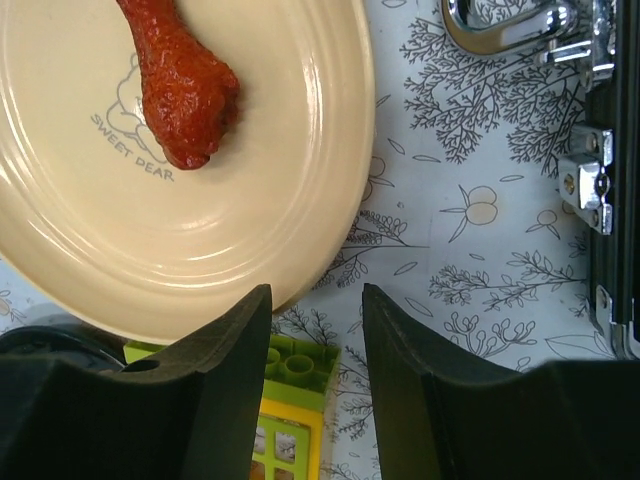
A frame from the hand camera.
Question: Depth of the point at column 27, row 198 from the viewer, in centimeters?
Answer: Depth: 19 centimetres.

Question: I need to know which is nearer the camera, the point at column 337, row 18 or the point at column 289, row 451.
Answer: Should be the point at column 337, row 18.

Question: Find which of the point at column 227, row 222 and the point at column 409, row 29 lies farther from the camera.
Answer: the point at column 227, row 222

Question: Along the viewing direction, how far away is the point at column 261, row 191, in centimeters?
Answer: About 16 centimetres from the camera.

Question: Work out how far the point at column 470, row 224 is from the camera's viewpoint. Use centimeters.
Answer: About 15 centimetres.

